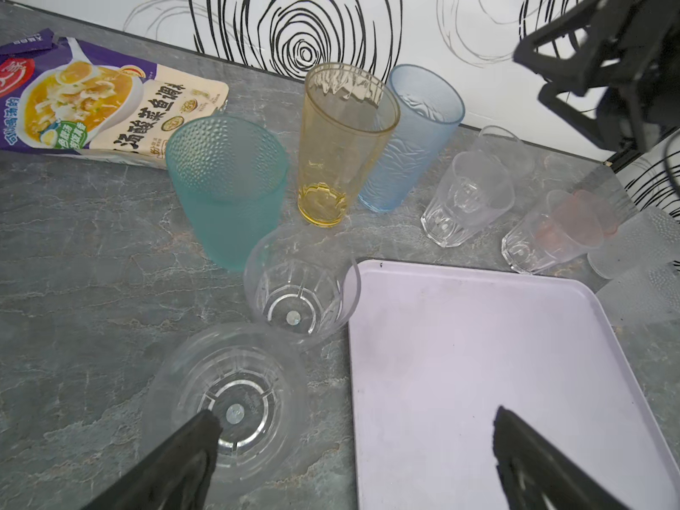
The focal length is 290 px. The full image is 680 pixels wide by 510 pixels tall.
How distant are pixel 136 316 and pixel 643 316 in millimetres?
578

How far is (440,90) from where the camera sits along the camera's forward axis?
0.974ft

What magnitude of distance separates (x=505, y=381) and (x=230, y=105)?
47.0 cm

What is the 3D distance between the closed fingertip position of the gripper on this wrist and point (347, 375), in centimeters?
18.5

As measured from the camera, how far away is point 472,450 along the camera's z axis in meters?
0.26

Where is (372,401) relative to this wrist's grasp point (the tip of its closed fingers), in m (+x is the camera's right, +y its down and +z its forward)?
(0.025, 0.076, 0.167)

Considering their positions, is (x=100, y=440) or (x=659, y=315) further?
(x=659, y=315)

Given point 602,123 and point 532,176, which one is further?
point 532,176

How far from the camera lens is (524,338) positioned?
34.0cm

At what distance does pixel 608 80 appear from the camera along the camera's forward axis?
175 millimetres

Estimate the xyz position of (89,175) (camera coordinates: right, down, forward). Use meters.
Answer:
(-0.246, -0.073, 0.299)

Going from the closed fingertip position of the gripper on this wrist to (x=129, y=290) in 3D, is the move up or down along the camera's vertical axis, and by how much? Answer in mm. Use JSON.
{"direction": "up", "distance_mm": 23}

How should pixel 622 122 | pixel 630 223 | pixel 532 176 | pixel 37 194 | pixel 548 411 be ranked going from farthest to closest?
pixel 532 176
pixel 630 223
pixel 548 411
pixel 37 194
pixel 622 122

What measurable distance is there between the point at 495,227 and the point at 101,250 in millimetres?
486

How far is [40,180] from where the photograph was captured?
28.4 cm

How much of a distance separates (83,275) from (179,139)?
5.78 inches

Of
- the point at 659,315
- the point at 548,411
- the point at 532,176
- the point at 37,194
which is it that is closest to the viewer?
the point at 37,194

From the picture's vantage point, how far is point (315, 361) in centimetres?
26.9

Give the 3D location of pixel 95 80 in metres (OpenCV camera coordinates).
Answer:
(-0.266, -0.179, 0.332)

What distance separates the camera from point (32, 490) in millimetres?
191

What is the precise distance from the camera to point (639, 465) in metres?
0.30

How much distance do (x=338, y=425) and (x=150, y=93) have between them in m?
0.39

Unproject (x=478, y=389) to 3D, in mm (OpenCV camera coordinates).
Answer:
(149, 135, 294)

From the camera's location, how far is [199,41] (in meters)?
0.45

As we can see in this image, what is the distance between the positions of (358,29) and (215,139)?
0.36 meters

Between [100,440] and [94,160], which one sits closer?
[100,440]

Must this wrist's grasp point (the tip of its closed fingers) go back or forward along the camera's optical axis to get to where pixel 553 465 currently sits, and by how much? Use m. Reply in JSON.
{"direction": "back", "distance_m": 0.030}
